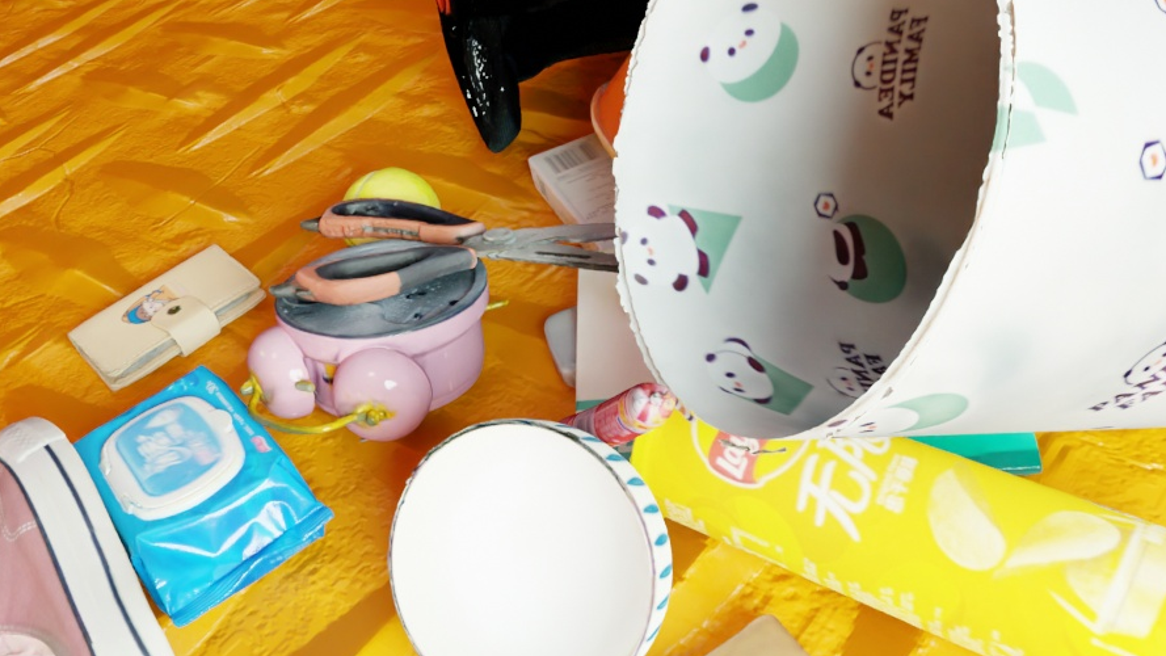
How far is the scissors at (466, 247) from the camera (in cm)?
66.5
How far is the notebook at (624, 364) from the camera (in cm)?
59.6
